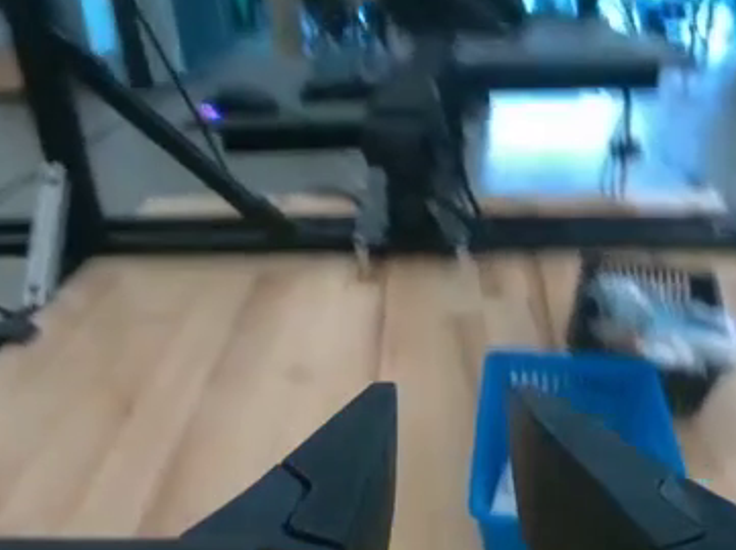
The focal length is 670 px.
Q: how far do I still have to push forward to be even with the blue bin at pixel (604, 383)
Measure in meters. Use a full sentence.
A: The forward offset of the blue bin at pixel (604, 383) from the gripper's fingertips along the approach axis is 0.295 m.
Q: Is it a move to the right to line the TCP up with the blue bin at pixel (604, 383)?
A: Yes
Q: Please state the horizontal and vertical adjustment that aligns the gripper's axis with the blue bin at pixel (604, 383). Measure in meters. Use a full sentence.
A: The gripper should go 0.123 m to the right and 0.154 m down.
